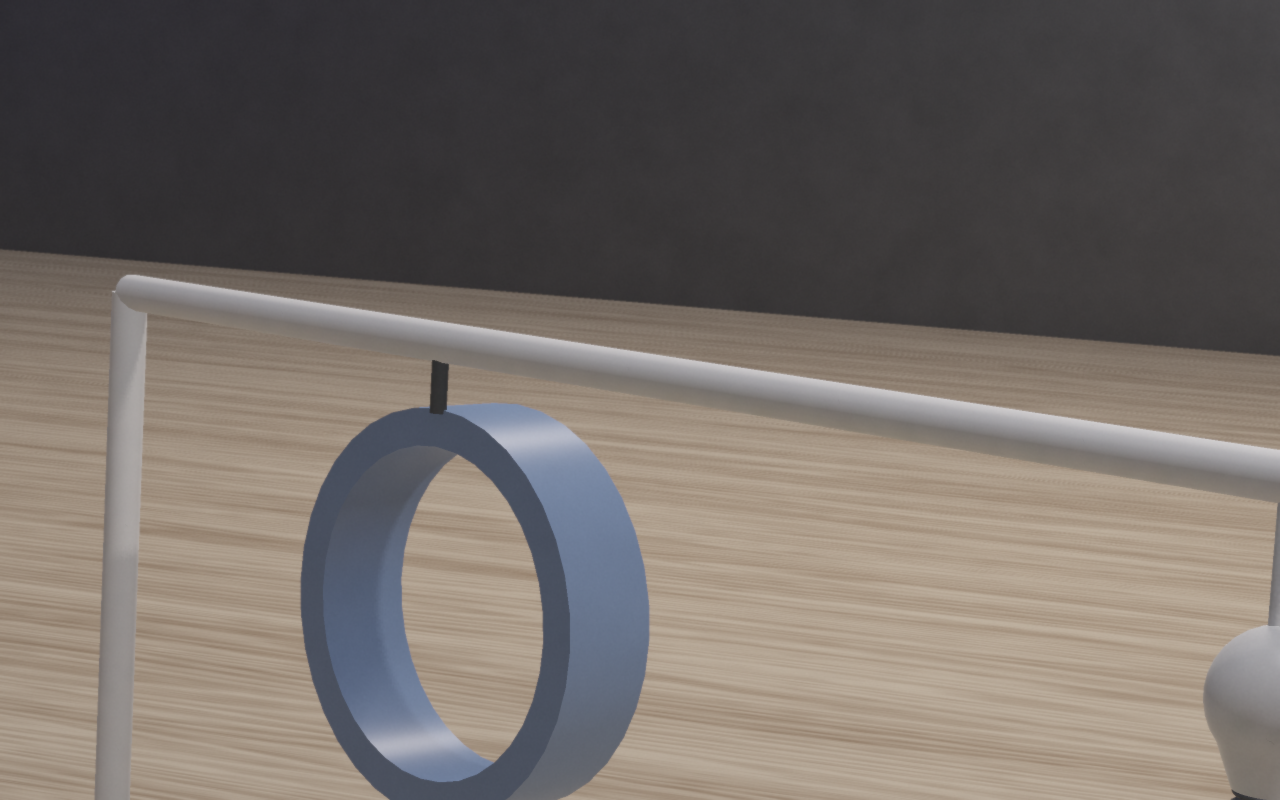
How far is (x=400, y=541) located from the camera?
0.692 meters

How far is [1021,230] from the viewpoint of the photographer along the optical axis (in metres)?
3.462

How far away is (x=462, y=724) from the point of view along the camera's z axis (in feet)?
4.173

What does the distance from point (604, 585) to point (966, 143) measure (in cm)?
289.7

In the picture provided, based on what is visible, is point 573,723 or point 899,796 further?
point 899,796

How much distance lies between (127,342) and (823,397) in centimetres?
23.5

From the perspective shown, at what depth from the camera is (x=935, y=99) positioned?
3483mm

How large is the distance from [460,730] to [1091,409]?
1.520 metres

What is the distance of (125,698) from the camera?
2.421ft

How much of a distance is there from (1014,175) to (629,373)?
9.546 feet

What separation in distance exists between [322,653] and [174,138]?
3.223m

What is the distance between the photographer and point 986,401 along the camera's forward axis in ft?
8.886

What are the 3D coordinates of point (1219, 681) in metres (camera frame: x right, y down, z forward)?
(0.098, 0.048, 0.488)

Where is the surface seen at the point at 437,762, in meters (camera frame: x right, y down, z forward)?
(-0.047, 0.084, 0.669)

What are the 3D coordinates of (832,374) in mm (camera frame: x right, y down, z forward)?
(192, -25, 2879)

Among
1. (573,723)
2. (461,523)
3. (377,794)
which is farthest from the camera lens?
(461,523)

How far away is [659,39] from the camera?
3.593 meters

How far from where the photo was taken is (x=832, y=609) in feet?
5.244

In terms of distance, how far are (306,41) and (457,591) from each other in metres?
2.263

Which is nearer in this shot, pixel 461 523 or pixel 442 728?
pixel 442 728

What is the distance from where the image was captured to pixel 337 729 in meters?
0.677

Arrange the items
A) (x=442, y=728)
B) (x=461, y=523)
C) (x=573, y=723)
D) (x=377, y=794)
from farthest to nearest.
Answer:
(x=461, y=523), (x=377, y=794), (x=442, y=728), (x=573, y=723)

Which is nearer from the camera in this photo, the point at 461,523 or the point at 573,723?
the point at 573,723
